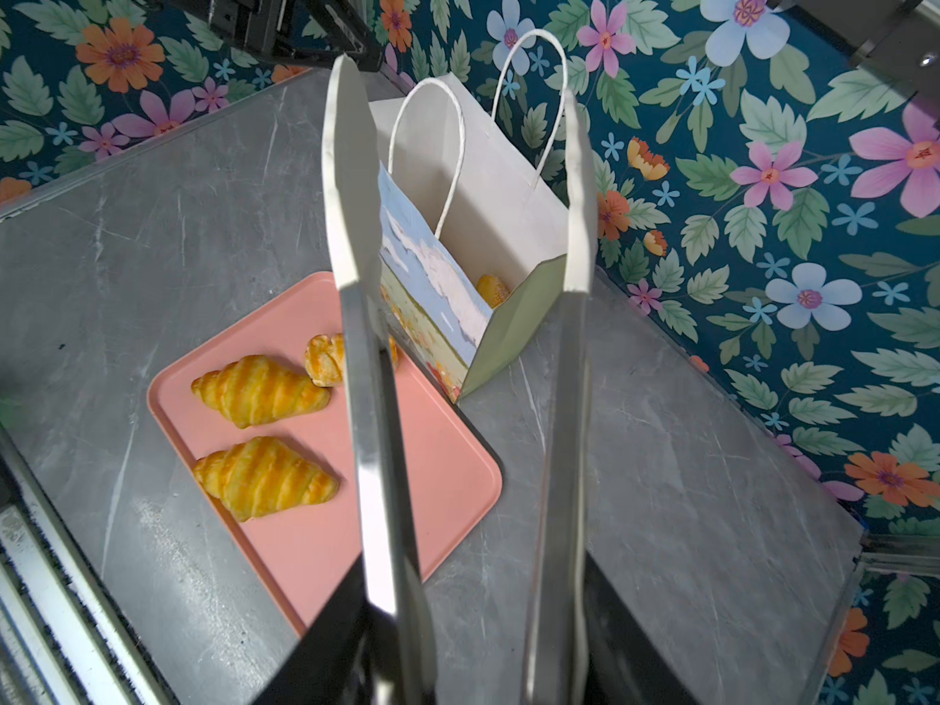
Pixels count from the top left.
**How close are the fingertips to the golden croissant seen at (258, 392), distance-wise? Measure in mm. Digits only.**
435

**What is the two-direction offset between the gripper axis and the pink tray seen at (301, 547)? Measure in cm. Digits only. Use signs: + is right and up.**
-18.8, -30.8

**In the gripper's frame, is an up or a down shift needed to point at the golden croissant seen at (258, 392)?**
down

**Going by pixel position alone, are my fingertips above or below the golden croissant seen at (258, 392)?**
below

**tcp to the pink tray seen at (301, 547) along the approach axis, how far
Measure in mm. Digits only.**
239

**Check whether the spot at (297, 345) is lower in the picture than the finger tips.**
no

